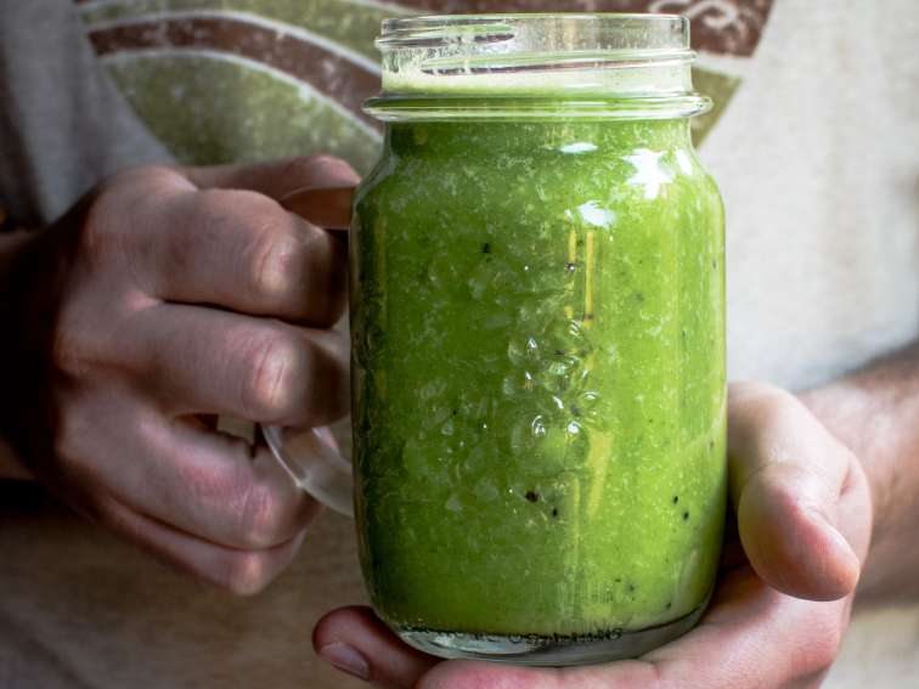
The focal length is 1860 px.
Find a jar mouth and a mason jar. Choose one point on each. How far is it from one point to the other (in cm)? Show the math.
Jar mouth: pixel (537, 65), depth ≈ 38.3 cm
Mason jar: pixel (539, 340), depth ≈ 38.1 cm
Offset across the image ≈ 5.7 cm
Depth offset = 38.3 - 38.1 = 0.2 cm
Straight-line distance = √(offset across the image² + depth offset²) = √(5.7² + 0.2²) = 5.7 cm
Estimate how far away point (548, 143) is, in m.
0.383
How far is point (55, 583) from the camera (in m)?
0.530
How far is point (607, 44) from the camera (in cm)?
39.0
